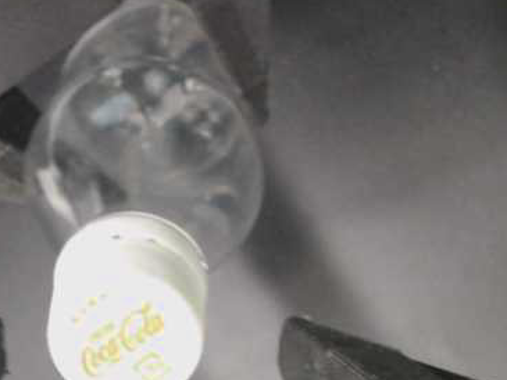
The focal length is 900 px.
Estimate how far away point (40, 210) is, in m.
0.233
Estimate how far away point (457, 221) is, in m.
0.372
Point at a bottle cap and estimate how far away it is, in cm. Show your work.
Location: (124, 332)
Opposite edges: (52, 304), (203, 313)
Apparent span = sqrt((203 - 52)^2 + (313 - 304)^2) = 151 px
Real span: about 3.0 cm
Depth = focal length * real span / apparent span = 900 * 3.0 / 151 = 17.9 cm
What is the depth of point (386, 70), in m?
0.344
